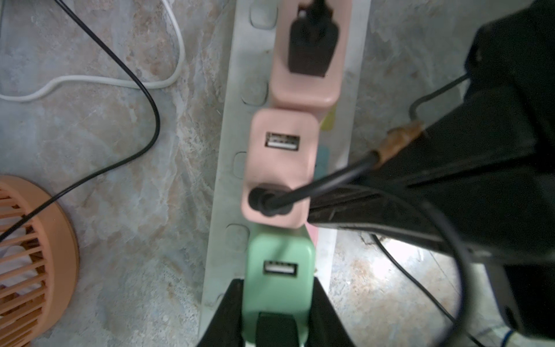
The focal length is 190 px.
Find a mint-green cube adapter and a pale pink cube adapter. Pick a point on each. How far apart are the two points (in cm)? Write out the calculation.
Mint-green cube adapter: at (278, 284), depth ≈ 6.9 cm
Pale pink cube adapter: at (280, 163), depth ≈ 7.1 cm
Difference in the image plane ≈ 4.0 cm
Depth difference = 7.1 − 6.9 = 0.2 cm
Total distance = √(difference in the image plane² + depth difference²) = √(4.0² + 0.2²) = 4.0 cm
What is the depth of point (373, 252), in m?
0.142
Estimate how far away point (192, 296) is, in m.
0.155
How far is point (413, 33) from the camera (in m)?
0.134
